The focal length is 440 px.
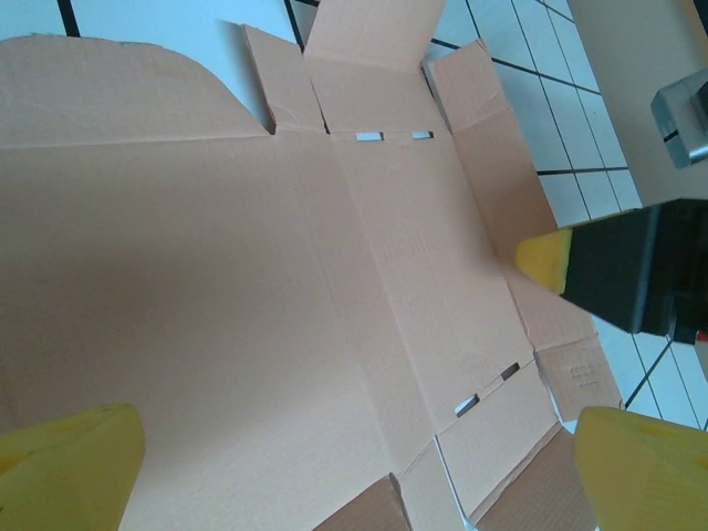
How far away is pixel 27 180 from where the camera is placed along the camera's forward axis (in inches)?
4.82

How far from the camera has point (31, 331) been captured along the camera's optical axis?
114 mm

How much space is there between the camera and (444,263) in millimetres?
240

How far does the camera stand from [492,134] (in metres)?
0.273

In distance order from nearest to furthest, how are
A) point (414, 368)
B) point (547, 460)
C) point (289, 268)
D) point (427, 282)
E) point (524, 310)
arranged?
point (289, 268) → point (414, 368) → point (427, 282) → point (547, 460) → point (524, 310)

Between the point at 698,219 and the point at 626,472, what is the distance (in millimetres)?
159

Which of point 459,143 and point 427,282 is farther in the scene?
point 459,143

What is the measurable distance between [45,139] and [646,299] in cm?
24.3

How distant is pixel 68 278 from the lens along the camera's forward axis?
12.3 cm

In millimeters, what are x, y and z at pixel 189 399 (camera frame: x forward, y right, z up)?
(135, -50, -41)

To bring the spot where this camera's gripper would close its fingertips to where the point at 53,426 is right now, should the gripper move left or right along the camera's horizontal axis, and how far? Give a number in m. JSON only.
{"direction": "left", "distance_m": 0.056}

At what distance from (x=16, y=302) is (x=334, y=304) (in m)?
0.107

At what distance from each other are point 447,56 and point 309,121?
0.127 meters

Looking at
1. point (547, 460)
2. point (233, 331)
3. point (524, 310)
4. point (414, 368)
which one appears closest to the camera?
point (233, 331)

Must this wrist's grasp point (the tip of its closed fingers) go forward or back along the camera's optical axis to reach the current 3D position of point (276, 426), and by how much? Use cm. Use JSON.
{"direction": "forward", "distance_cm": 5.8}

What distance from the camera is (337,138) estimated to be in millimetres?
211

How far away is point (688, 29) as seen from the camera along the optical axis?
0.531 meters

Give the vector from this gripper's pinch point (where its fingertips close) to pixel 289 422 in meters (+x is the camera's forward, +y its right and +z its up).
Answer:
(0.062, -0.024, -0.021)

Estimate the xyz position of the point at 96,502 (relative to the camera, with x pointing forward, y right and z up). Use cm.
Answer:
(8.0, -4.7, -4.3)

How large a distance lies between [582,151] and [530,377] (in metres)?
0.288

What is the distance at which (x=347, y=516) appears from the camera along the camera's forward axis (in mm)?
161

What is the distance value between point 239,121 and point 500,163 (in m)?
0.169

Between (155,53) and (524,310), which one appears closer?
(155,53)

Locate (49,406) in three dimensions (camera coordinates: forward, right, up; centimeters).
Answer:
(11.2, -7.9, -3.6)

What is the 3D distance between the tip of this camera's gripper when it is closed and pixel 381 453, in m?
0.095

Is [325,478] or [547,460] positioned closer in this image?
[325,478]

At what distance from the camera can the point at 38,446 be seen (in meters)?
0.072
